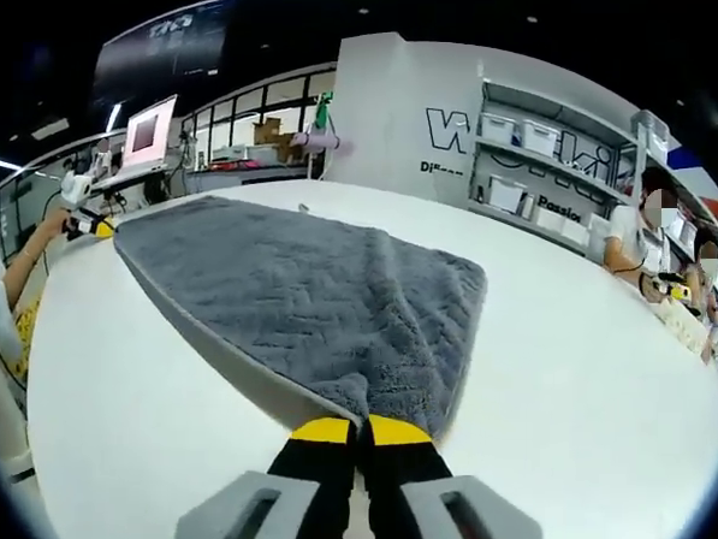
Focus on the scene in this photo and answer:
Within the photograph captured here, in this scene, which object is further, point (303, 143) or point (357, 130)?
point (357, 130)

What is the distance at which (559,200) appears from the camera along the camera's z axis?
185.4cm

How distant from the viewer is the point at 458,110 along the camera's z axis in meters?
2.084

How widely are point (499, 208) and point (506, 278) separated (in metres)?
1.881

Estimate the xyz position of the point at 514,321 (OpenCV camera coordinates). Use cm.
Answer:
(16.2, 5.1, 22.4)

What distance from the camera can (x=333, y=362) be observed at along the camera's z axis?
148 mm

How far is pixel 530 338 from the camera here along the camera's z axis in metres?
0.198

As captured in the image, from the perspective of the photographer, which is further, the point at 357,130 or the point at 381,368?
the point at 357,130

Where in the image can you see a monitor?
(149, 129)

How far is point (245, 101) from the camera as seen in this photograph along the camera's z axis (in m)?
3.757

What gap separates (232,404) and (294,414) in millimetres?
36

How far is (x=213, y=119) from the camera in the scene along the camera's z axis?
4315 millimetres

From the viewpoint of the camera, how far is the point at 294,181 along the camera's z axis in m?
1.145

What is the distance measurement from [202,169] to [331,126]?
1529 millimetres

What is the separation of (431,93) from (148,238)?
9.188ft

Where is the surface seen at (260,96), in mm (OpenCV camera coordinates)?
(-1764, -3192, 3569)

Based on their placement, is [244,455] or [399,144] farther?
[399,144]

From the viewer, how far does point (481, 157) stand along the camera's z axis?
213.1 cm
